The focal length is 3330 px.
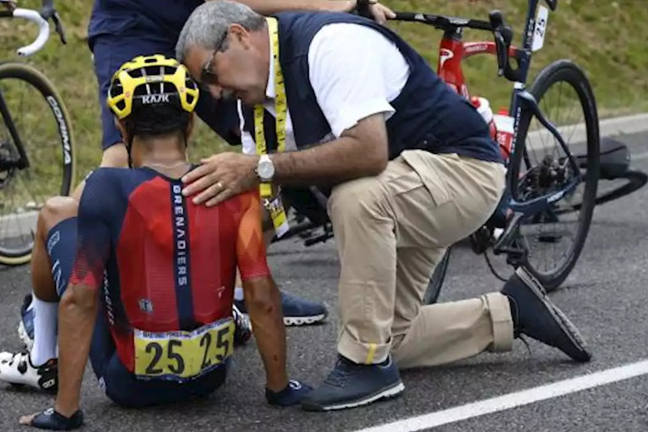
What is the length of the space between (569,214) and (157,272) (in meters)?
5.32

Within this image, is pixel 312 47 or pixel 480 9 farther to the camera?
pixel 480 9

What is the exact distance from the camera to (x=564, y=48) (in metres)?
30.7

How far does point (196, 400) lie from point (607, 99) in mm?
17826

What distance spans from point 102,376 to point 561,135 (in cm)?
448

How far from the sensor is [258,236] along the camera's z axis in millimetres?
10586

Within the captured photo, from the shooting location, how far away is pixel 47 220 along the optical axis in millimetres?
10837

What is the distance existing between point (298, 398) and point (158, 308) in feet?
2.59

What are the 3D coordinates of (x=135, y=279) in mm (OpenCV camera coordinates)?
(-591, 199, 10447)

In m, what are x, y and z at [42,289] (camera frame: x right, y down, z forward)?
(-0.93, 0.24, 10.99)

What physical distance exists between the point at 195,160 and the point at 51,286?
11787mm

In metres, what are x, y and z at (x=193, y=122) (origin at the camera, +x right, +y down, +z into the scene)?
(-0.43, -0.31, 10.96)

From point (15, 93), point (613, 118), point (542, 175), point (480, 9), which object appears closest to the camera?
point (542, 175)

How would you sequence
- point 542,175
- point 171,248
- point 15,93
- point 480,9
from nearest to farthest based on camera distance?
point 171,248 < point 542,175 < point 15,93 < point 480,9

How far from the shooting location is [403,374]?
1188 centimetres

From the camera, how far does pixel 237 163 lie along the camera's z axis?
10.6m

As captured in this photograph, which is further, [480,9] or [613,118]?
[480,9]

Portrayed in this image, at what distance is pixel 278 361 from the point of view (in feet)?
35.4

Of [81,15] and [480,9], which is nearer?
[81,15]

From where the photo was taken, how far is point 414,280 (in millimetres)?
11759

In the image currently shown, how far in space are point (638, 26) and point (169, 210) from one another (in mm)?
22560

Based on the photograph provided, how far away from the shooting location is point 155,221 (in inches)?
406

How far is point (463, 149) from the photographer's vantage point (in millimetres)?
11639
